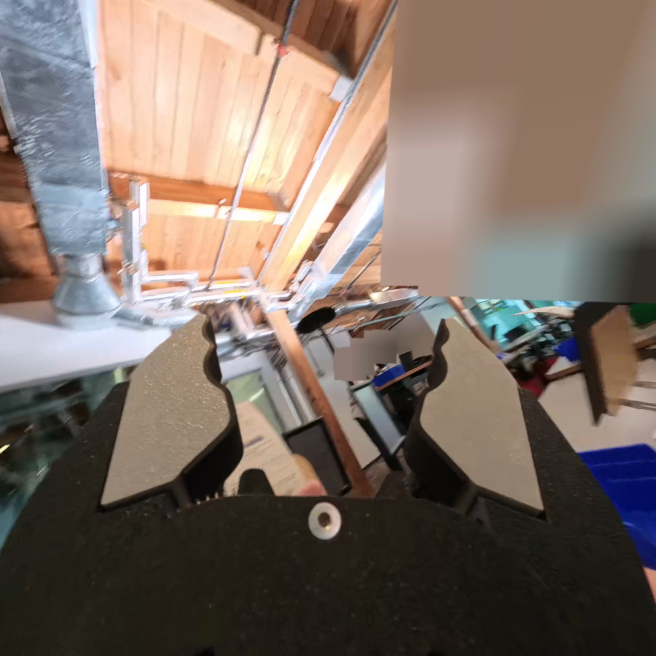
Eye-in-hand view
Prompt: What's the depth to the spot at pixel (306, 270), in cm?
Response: 349.0

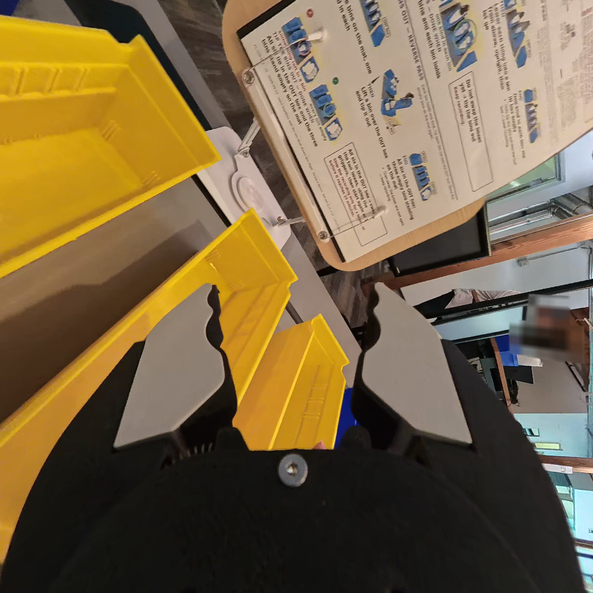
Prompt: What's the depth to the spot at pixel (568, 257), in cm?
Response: 408.0

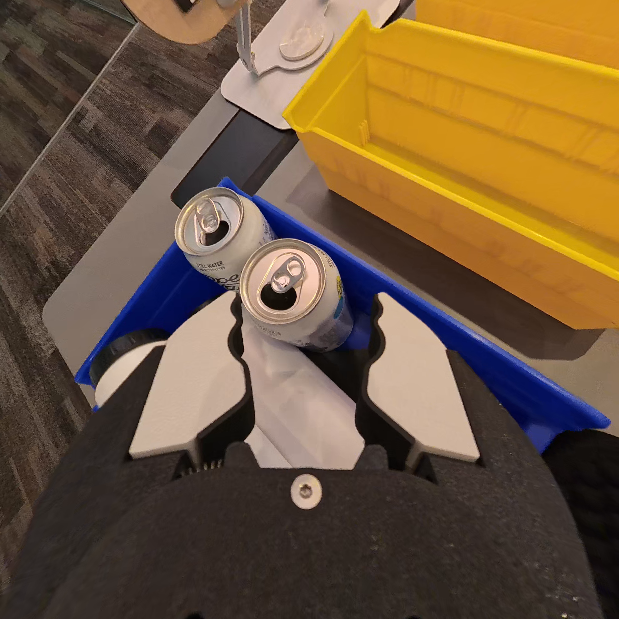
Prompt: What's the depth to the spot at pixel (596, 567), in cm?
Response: 16.9

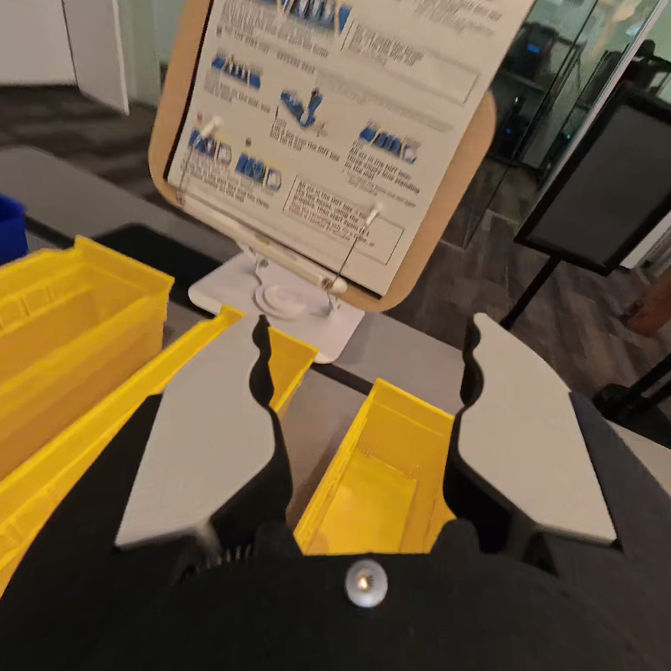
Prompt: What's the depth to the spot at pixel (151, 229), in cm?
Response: 60.5

